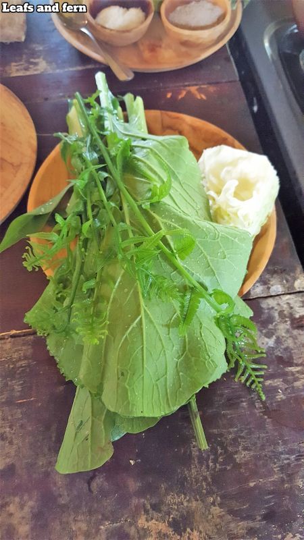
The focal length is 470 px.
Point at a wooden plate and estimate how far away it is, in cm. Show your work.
Pixel: (198, 143)
Endpoints: (56, 147), (275, 212)
Size in the image = √((275 − 56)² + (212 − 147)²) = 228 px
True size ≈ 28.6 cm
Distance from the camera = focal length × true size ÷ size in the image = 470 × 28.6 ÷ 228 = 59.0 cm
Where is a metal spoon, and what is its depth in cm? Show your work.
Pixel: (102, 50)
Endpoints: (61, 13), (130, 79)
Size in the image = √((130 − 61)² + (79 − 13)²) = 95 px
True size ≈ 13.4 cm
Distance from the camera = focal length × true size ÷ size in the image = 470 × 13.4 ÷ 95 = 66.3 cm
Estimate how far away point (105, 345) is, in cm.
42.4
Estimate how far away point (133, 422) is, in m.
0.428
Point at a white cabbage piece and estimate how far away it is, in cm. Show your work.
Pixel: (238, 187)
Endpoints: (214, 146), (261, 226)
Size in the image = √((261 − 214)² + (226 − 146)²) = 93 px
True size ≈ 10.7 cm
Distance from the camera = focal length × true size ÷ size in the image = 470 × 10.7 ÷ 93 = 54.1 cm
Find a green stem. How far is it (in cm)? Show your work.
Pixel: (138, 212)
Endpoints: (75, 94), (217, 311)
Size in the image = √((217 − 75)² + (311 − 94)²) = 259 px
True size ≈ 23.9 cm
Distance from the camera = focal length × true size ÷ size in the image = 470 × 23.9 ÷ 259 = 43.4 cm
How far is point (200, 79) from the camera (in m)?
0.681
